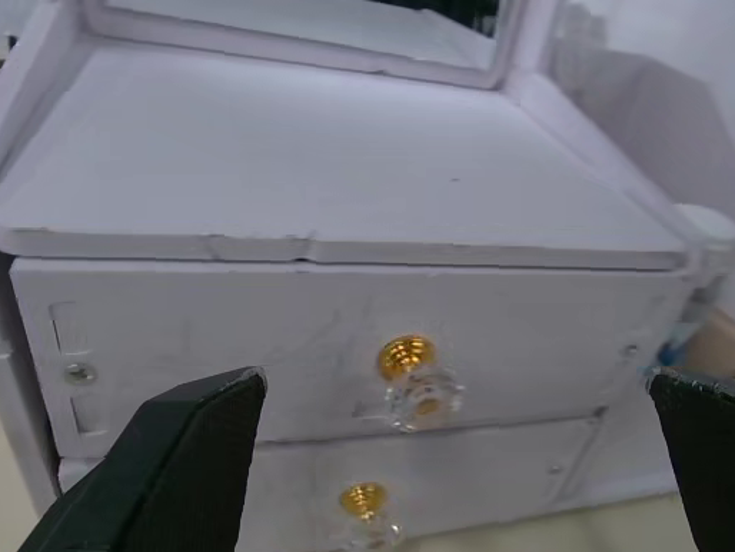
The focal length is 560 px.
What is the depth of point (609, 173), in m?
0.182
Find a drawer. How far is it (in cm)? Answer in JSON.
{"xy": [542, 343], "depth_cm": 14.7}
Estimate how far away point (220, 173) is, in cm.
12.9
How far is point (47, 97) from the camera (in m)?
0.140
